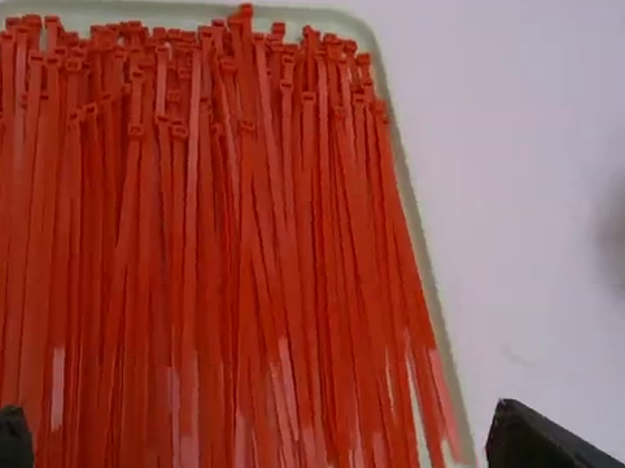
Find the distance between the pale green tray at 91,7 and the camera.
33.1 centimeters

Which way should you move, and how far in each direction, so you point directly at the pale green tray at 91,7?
left by 11.1 centimeters / up by 6.9 centimeters

